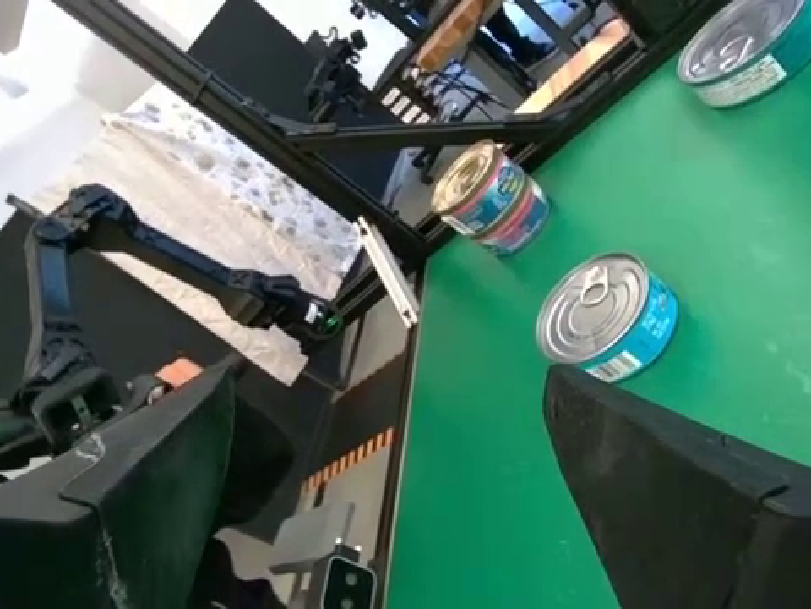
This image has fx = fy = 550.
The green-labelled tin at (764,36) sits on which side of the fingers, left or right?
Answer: Right, as far as I can tell.
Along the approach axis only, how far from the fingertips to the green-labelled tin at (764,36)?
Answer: Estimated 31cm.
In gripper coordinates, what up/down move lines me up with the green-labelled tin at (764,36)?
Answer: The gripper should go 9cm up.
